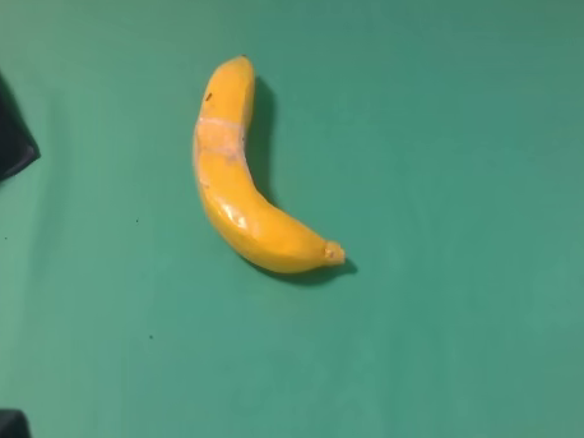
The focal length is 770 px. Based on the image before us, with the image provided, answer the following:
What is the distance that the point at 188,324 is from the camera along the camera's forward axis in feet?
1.42

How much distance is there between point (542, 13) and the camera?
612 millimetres

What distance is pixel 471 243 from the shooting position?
46.8 centimetres

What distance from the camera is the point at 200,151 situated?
472 mm

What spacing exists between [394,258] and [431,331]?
0.05 metres

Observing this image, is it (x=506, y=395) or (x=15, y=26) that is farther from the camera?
(x=15, y=26)

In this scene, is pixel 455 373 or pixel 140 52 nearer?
pixel 455 373

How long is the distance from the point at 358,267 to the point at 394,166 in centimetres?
8.6

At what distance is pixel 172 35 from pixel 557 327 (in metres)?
0.35

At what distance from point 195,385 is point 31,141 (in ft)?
0.70

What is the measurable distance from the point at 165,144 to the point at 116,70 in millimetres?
85

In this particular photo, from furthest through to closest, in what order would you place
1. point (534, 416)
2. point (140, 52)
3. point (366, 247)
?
point (140, 52) > point (366, 247) > point (534, 416)

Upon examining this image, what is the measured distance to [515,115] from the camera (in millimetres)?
539

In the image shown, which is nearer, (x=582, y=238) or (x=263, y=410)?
(x=263, y=410)

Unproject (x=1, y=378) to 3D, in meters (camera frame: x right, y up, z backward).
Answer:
(-0.153, -0.084, -0.413)

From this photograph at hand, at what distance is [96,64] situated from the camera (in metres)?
0.57

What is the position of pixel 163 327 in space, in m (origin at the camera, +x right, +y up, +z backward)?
(-0.071, -0.060, -0.431)

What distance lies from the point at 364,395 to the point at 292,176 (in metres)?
0.16

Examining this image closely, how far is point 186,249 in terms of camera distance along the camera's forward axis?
46.6cm

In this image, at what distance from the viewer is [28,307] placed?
0.44 metres

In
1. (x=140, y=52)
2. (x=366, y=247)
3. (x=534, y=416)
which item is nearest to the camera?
(x=534, y=416)

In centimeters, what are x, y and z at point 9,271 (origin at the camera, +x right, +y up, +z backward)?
(-16.4, -3.1, -45.7)

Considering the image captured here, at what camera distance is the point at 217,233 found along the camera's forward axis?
1.552 ft
